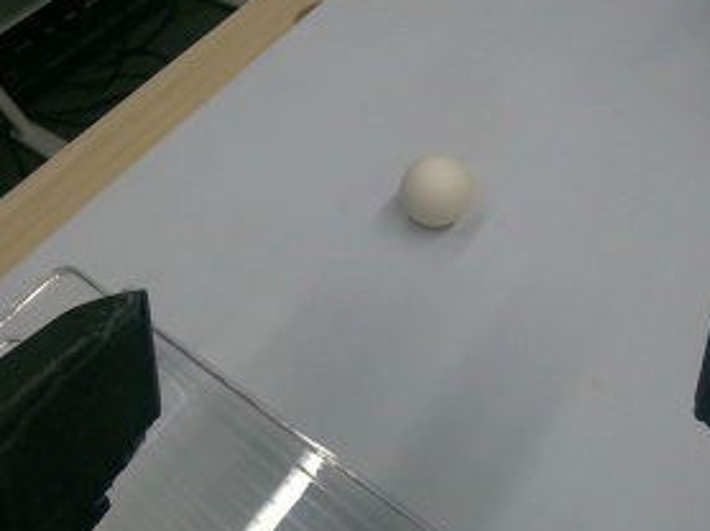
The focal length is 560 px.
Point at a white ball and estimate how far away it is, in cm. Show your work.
Position in the image: (435, 185)
Edges: (399, 191), (471, 191)
Span in pixels = 471 − 399 = 72 px
Physical span ≈ 3.9 cm
Distance = focal length × physical span / span in pixels = 560 × 3.9 / 72 = 30.3 cm
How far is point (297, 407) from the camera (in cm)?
27.9
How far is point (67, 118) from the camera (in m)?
1.63
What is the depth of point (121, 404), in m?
0.07
